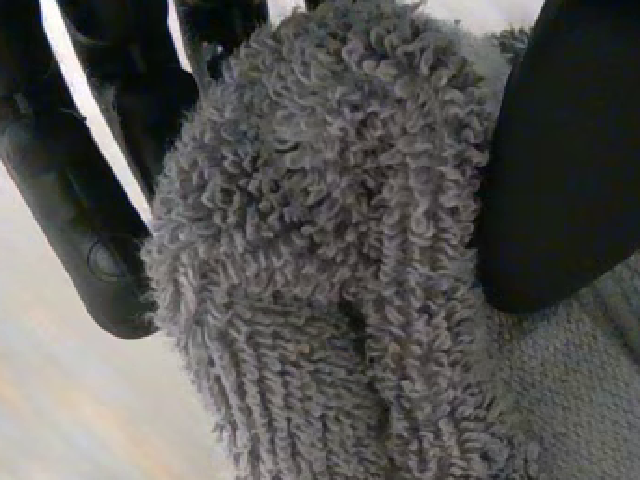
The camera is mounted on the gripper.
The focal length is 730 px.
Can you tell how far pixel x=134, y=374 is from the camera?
approx. 55.5 cm

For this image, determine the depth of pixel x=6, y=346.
approx. 56.4 cm

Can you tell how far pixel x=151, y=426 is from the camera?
approx. 54.6 cm

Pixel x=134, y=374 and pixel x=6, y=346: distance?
approx. 10.4 cm

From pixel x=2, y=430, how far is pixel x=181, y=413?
approx. 13.9 cm

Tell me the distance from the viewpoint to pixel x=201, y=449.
approx. 53.9 cm

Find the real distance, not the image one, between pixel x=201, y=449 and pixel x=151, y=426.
approx. 4.2 cm

